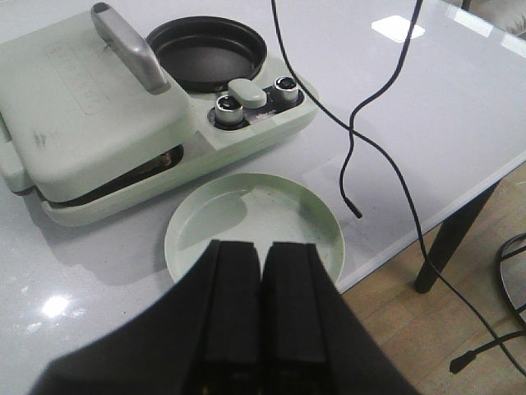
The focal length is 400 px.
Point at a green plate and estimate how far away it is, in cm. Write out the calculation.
Location: (260, 209)
Edge pixels: (168, 227), (339, 227)
Apparent size = 339 - 168 = 171 px
Physical size: about 18.4 cm
Distance = focal length * physical size / apparent size = 400 * 18.4 / 171 = 43.0 cm
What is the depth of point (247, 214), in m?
0.460
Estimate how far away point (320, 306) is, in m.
0.085
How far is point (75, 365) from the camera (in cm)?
6.2
